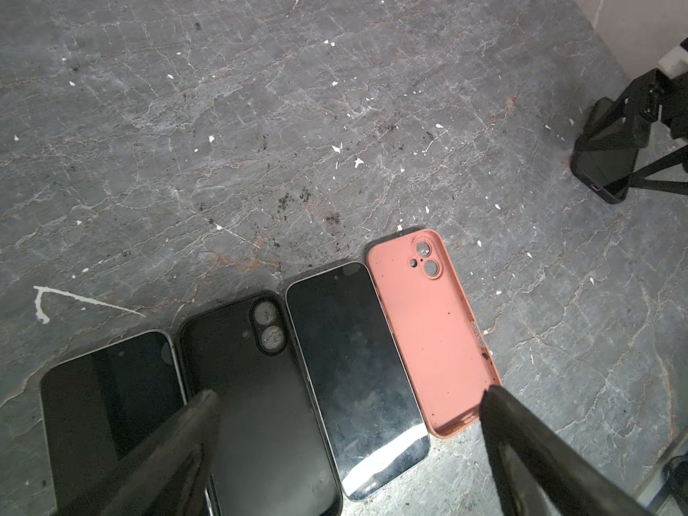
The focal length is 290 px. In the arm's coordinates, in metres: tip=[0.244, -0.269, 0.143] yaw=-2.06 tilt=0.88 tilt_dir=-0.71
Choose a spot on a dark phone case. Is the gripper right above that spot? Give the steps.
Dark phone case: pixel (273, 475)
Where the gripper would land: (307, 388)
Gap right in the image ~ -0.019 m
Gap up in the image ~ -0.049 m
Image right, in the arm's axes = (cos(yaw), sin(yaw)) = (cos(-2.06), sin(-2.06)) = (-0.470, -0.883)
Image up, in the arm's axes = (-sin(yaw), cos(yaw)) = (0.883, -0.470)
Move = gap right * image right + gap up * image up = -0.019 * (-0.470, -0.883) + (-0.049) * (0.883, -0.470) = (-0.034, 0.040) m
Target = tip + move = (0.244, -0.269) + (-0.034, 0.040) = (0.210, -0.229) m
Distance to move = sqrt((-0.034)**2 + 0.040**2) = 0.052 m
Lined up (within 0.02 m)? 0.052 >= 0.02, so no
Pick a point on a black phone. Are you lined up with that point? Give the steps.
Black phone: pixel (368, 407)
Where the gripper would land: (307, 388)
Gap right in the image ~ 0.046 m
Gap up in the image ~ -0.013 m
Image right, in the arm's axes = (cos(yaw), sin(yaw)) = (cos(-2.06), sin(-2.06)) = (-0.470, -0.883)
Image up, in the arm's axes = (-sin(yaw), cos(yaw)) = (0.883, -0.470)
Move = gap right * image right + gap up * image up = 0.046 * (-0.470, -0.883) + (-0.013) * (0.883, -0.470) = (-0.033, -0.035) m
Target = tip + move = (0.244, -0.269) + (-0.033, -0.035) = (0.211, -0.304) m
Distance to move = sqrt((-0.033)**2 + (-0.035)**2) = 0.048 m
Lined up (within 0.02 m)? 0.048 >= 0.02, so no
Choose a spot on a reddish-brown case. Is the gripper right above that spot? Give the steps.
Reddish-brown case: pixel (443, 348)
Where the gripper would land: (307, 388)
Gap right in the image ~ 0.113 m
Gap up in the image ~ 0.028 m
Image right, in the arm's axes = (cos(yaw), sin(yaw)) = (cos(-2.06), sin(-2.06)) = (-0.470, -0.883)
Image up, in the arm's axes = (-sin(yaw), cos(yaw)) = (0.883, -0.470)
Move = gap right * image right + gap up * image up = 0.113 * (-0.470, -0.883) + 0.028 * (0.883, -0.470) = (-0.028, -0.113) m
Target = tip + move = (0.244, -0.269) + (-0.028, -0.113) = (0.216, -0.382) m
Distance to move = sqrt((-0.028)**2 + (-0.113)**2) = 0.116 m
Lined up (within 0.02 m)? 0.116 >= 0.02, so no
